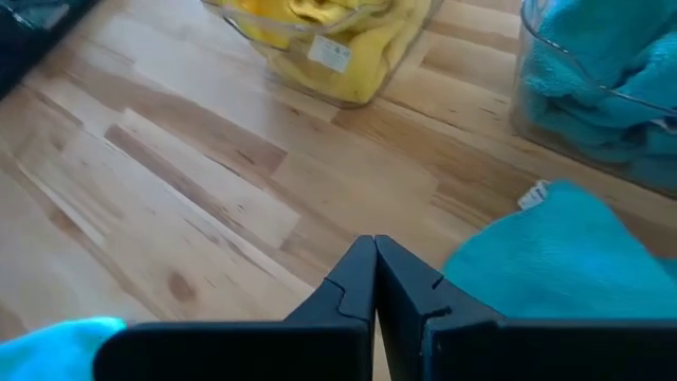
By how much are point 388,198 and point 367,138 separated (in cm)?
6.2

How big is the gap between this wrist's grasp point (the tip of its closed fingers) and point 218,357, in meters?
0.078

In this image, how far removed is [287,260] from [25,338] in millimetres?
232

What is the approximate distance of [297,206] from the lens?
0.991ft

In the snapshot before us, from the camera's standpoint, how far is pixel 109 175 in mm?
374

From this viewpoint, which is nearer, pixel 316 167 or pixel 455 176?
pixel 455 176

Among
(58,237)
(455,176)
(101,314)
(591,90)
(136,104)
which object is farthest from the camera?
(136,104)

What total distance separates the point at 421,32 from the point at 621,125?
0.200 meters

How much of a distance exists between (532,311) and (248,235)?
222 millimetres

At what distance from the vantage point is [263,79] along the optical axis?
1.221ft

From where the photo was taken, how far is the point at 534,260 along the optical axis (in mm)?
205

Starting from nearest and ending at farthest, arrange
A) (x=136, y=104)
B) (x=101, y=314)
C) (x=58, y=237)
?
(x=101, y=314) → (x=58, y=237) → (x=136, y=104)

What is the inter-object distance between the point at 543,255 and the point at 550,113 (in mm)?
102

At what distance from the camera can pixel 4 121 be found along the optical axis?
46.0 centimetres

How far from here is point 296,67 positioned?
0.306m

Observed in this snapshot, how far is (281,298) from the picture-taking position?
0.896ft

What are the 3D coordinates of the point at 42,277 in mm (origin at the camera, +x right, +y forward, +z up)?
(-301, 340, -86)

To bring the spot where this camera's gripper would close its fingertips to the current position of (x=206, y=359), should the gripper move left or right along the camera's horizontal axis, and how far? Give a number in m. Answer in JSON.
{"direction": "left", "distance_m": 0.025}

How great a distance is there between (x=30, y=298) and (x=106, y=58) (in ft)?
1.021

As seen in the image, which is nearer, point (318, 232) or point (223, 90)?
point (318, 232)

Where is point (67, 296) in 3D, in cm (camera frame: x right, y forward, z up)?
(-26.4, 32.4, -10.0)

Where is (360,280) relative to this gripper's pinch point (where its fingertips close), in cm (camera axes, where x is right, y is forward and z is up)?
(-0.7, -3.6, -0.1)

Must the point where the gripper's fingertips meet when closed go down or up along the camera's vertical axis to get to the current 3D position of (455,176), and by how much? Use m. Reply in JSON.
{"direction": "up", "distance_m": 0.031}

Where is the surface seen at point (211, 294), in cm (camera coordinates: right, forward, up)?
(-11.3, 29.0, -8.7)

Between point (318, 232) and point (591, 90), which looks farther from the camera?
point (318, 232)

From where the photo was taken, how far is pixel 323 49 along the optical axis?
0.274 m

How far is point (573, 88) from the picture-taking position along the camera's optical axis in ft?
0.688
